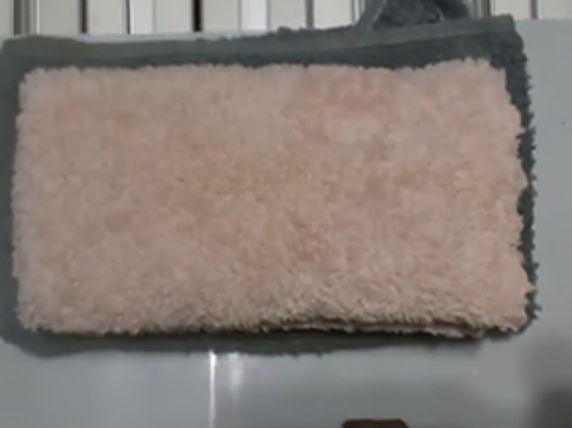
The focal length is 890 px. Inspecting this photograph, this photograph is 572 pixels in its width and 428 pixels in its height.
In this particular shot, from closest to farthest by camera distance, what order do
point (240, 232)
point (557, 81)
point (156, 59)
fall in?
point (240, 232)
point (156, 59)
point (557, 81)

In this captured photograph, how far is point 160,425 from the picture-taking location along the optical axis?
334mm

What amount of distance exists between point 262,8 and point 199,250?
13.8 cm

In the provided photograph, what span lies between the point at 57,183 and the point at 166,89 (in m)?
0.05

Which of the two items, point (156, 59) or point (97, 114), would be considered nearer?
point (97, 114)

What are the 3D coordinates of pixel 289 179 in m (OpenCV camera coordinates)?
(0.001, -0.010, 0.272)

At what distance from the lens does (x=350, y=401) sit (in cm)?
34.0

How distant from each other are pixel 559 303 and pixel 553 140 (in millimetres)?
65

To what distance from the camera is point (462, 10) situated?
0.32 m

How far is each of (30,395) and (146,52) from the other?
0.14 meters

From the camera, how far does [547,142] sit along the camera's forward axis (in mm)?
362

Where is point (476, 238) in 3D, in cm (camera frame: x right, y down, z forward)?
(5.8, 0.8, 27.6)

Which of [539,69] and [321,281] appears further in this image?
[539,69]

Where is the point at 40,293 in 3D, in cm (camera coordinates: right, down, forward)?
(-7.4, 2.4, 26.2)

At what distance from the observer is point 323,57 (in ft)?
1.00

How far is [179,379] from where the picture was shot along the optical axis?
1.105 ft

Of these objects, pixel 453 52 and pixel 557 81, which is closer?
pixel 453 52

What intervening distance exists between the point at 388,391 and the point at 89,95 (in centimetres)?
16.0

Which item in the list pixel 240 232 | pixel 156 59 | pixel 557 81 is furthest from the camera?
pixel 557 81

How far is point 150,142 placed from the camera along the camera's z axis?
271 mm

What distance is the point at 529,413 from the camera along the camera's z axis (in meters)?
0.34

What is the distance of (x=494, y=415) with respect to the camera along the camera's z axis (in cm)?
34.3

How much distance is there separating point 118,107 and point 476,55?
121 millimetres
